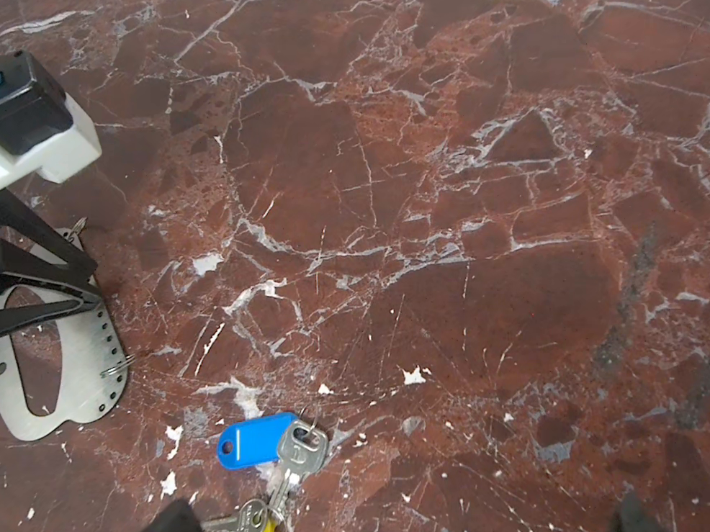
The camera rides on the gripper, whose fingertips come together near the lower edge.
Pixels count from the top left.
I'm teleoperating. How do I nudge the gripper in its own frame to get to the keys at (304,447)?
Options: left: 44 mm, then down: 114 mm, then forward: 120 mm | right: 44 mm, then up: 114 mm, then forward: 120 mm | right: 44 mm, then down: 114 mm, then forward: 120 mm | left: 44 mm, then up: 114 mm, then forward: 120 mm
left: 44 mm, then down: 114 mm, then forward: 120 mm
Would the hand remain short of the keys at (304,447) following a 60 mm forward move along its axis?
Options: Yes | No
Yes
